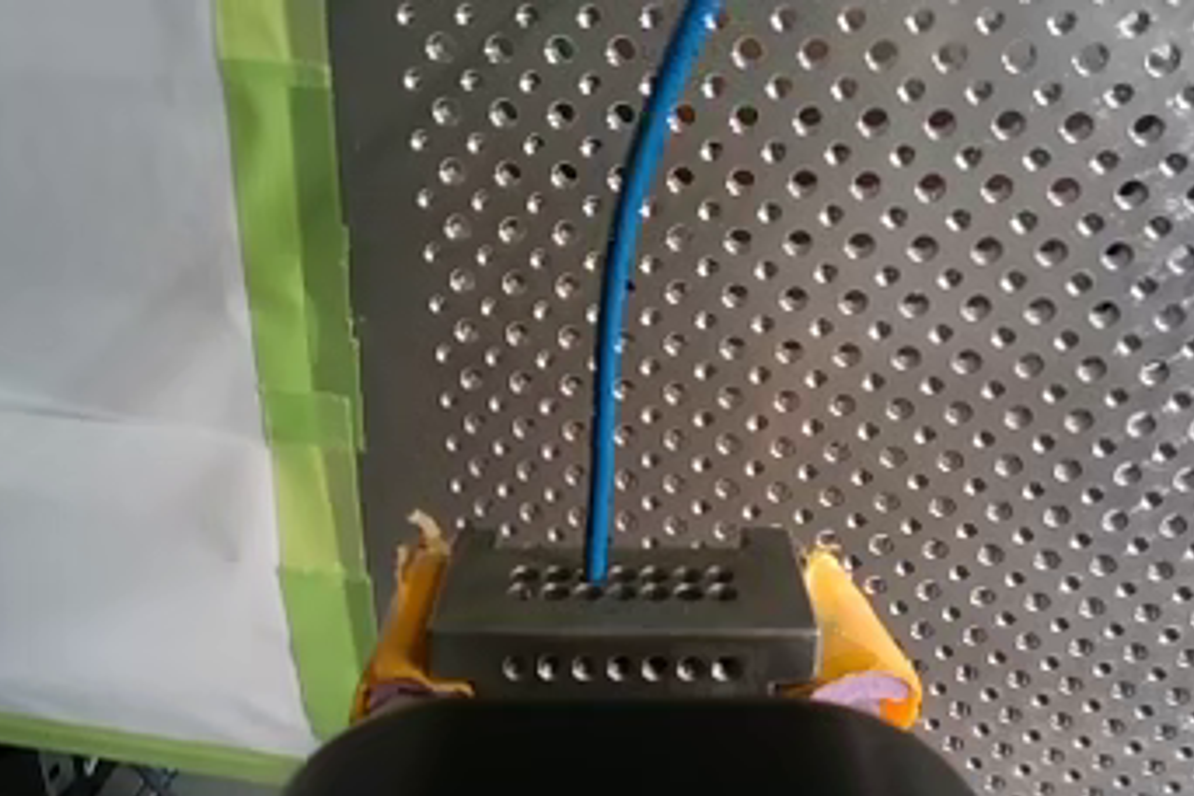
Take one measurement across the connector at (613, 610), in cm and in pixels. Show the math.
True size ≈ 4.1 cm
Endpoints: (434, 610), (808, 610)
Apparent size = 808 − 434 = 374 px
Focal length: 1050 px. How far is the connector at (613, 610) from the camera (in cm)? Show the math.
Distance = focal length × true size / apparent size = 1050 × 4.1 / 374 = 11.5 cm
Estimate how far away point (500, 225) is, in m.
0.372
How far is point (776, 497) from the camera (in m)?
0.410
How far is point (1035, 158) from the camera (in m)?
0.331
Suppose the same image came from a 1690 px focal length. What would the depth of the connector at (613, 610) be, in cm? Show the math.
Distance = focal length × true size / apparent size = 1690 × 4.1 / 374 = 18.5 cm
